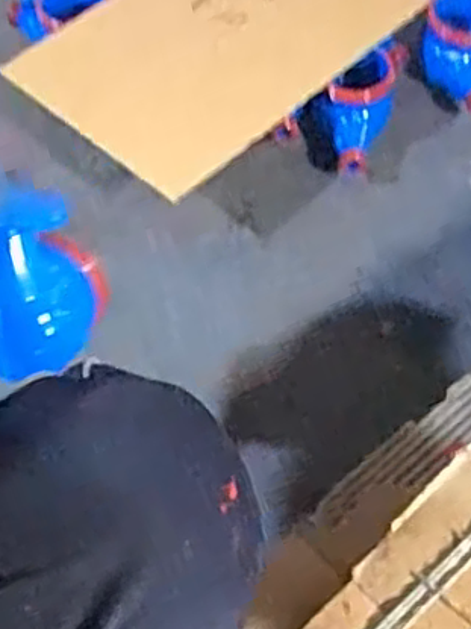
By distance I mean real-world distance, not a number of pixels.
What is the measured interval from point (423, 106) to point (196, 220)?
28.6cm

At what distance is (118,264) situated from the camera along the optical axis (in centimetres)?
82.8

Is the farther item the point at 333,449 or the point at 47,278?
the point at 333,449

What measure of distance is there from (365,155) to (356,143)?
0.053 ft

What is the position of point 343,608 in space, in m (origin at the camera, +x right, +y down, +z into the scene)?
(0.062, 0.168, 0.513)

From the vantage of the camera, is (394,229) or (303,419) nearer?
(303,419)

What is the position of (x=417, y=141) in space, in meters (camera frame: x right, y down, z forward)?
(0.195, -0.185, 0.965)

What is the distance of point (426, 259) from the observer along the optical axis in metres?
0.879

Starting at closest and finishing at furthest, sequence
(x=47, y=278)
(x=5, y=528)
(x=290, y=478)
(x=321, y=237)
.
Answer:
1. (x=5, y=528)
2. (x=47, y=278)
3. (x=290, y=478)
4. (x=321, y=237)

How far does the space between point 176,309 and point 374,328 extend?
0.185 metres

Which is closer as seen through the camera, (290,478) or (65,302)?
(65,302)

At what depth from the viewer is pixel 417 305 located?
84.7 cm

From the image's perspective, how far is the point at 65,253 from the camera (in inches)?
24.72

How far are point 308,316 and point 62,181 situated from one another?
30.4 centimetres

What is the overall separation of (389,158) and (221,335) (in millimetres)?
276

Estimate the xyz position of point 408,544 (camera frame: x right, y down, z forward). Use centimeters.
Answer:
(10.2, 13.6, 53.1)

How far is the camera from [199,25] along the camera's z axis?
3.143 feet

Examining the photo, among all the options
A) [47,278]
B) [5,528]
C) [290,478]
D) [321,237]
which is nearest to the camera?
[5,528]

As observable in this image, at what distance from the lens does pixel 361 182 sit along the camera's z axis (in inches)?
36.49

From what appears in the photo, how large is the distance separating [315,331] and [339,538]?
0.250m

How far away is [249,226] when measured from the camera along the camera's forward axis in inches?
35.84

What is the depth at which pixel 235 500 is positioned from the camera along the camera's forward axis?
0.298 meters

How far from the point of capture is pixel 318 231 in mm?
906
